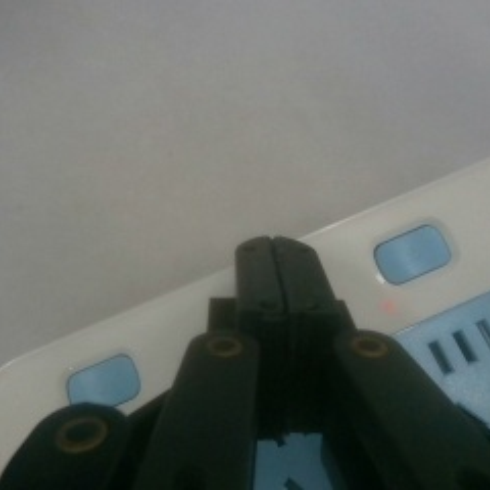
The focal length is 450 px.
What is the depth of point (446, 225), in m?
0.11
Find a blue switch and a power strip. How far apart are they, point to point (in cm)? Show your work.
Blue switch: pixel (415, 254), depth ≈ 11.2 cm
Power strip: pixel (488, 268), depth ≈ 10.9 cm
Difference in the image plane ≈ 1.8 cm
Depth difference = 11.2 − 10.9 = 0.3 cm
Distance = √(difference in the image plane² + depth difference²) = √(1.8² + 0.3²) = 1.8 cm
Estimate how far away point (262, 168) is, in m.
0.15
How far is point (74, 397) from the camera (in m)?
0.11
